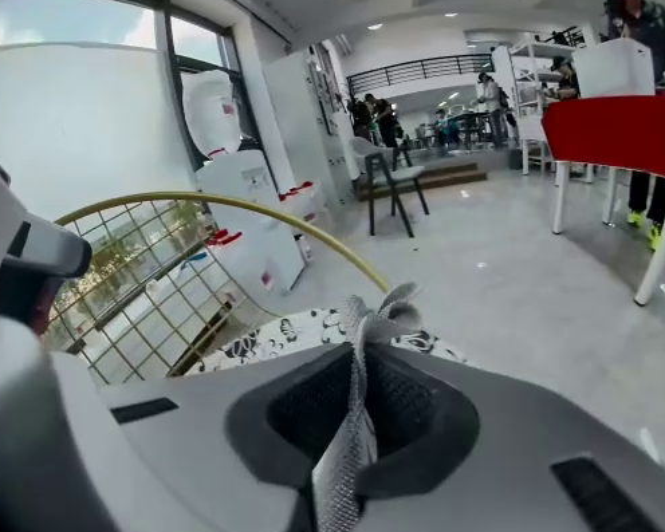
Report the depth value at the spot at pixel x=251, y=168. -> 0.990 metres.
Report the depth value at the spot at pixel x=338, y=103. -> 2.375 metres.
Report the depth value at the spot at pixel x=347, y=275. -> 1.220 metres.
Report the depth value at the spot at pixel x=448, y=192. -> 1.974 metres.
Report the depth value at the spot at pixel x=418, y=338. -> 0.177 metres.
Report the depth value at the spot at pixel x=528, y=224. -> 0.985 metres.
